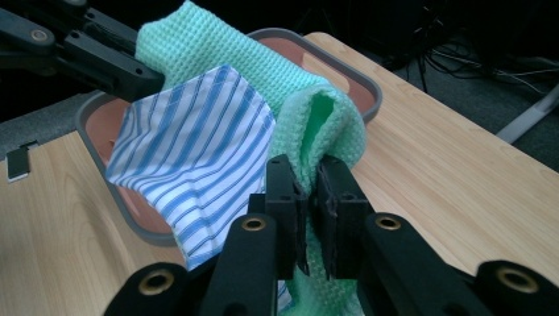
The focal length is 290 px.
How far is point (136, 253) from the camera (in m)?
0.28
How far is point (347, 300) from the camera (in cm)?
8.8
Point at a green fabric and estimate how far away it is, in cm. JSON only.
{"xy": [189, 42], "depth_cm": 12.9}
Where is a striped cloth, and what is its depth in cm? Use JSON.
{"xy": [189, 157], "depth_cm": 13.5}
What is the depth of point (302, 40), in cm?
36.3
